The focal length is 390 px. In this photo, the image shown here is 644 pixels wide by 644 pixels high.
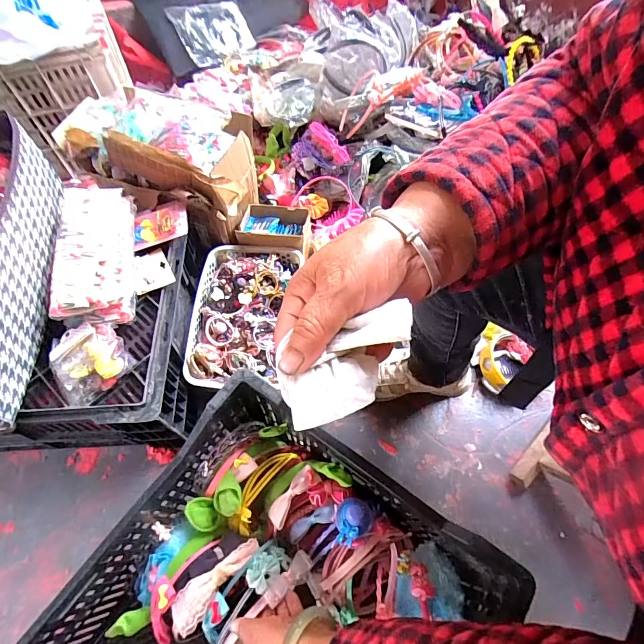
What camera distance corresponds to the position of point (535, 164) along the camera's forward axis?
240 mm

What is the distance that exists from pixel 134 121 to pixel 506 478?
886 millimetres

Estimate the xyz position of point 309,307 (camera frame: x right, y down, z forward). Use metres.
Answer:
(-0.007, -0.008, 0.213)

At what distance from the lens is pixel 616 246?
20.9 cm

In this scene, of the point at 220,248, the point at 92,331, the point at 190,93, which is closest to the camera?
the point at 92,331

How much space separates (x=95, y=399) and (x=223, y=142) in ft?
1.612

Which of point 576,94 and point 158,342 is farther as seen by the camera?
point 158,342

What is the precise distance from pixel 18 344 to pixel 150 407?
186mm

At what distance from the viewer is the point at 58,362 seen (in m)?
0.528

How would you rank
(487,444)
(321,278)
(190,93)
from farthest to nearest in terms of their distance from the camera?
(190,93) > (487,444) > (321,278)

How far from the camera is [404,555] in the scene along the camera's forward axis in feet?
1.620

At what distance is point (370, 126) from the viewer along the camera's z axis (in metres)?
0.985

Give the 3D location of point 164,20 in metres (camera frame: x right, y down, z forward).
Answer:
(-0.488, -0.933, 1.195)

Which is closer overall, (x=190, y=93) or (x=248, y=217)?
(x=248, y=217)

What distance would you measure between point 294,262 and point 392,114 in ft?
1.373

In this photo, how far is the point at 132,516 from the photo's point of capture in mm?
446

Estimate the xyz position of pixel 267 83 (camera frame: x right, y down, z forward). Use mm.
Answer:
(-154, -673, 1090)

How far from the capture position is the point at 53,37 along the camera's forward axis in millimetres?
760

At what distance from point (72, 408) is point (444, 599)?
53.0 centimetres

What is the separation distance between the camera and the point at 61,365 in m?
0.525

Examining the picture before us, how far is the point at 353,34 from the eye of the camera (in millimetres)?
833

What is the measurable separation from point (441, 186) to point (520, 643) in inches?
11.23

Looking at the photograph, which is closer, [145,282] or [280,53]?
[145,282]
